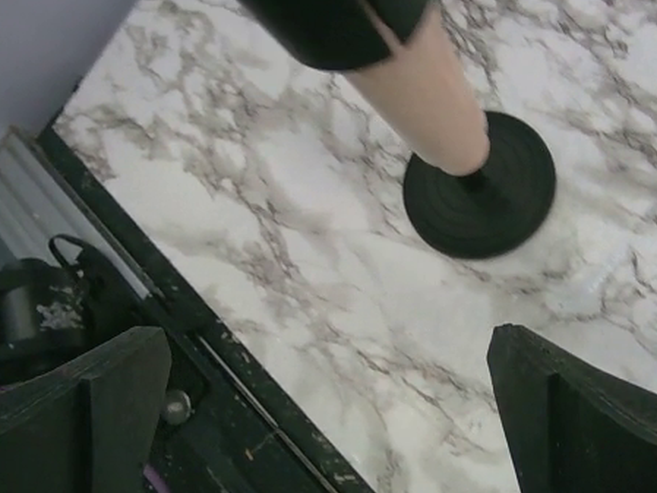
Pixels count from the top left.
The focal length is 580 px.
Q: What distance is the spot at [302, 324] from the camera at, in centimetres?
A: ~46.3 centimeters
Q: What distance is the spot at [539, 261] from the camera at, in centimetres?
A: ~39.3 centimeters
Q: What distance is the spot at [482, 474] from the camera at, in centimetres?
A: ~38.5 centimeters
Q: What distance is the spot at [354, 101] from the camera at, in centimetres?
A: ~47.6 centimeters
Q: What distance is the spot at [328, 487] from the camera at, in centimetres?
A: ~43.5 centimeters
